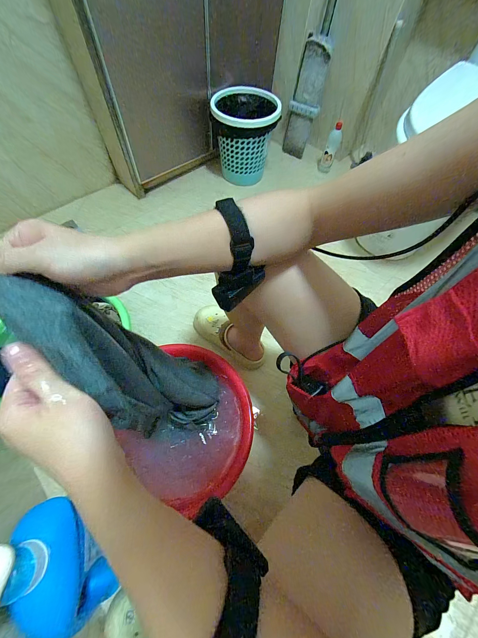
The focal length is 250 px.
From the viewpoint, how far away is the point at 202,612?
14.5cm

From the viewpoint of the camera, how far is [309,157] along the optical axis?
1.254 metres

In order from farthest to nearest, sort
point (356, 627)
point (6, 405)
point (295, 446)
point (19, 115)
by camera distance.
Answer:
point (19, 115) → point (295, 446) → point (356, 627) → point (6, 405)

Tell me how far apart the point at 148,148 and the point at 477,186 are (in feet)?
3.676

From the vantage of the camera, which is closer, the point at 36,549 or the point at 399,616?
the point at 399,616

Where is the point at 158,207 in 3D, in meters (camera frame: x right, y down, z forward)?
(-0.332, -0.456, 1.020)

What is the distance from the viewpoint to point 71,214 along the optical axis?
37.28 inches

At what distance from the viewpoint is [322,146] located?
1.238 meters

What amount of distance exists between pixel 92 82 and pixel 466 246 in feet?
3.545

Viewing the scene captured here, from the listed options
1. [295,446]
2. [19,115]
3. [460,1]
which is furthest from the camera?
[460,1]

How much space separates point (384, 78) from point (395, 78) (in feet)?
0.225

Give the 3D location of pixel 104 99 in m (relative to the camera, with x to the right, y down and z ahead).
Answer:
(-0.429, -0.703, 0.794)

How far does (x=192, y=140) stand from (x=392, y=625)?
1246 mm

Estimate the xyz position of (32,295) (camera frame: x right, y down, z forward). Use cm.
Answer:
(-16.8, -1.9, 20.1)

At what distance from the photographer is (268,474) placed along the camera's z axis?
633mm

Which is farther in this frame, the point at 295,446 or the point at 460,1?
the point at 460,1

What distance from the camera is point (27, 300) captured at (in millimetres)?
198

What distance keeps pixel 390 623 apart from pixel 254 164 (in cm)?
123.4

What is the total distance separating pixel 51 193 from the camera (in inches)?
37.33

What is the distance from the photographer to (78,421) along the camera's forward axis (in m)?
0.179

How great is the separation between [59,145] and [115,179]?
0.714ft

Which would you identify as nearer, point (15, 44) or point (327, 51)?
point (15, 44)

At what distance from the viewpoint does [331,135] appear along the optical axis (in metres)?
1.052
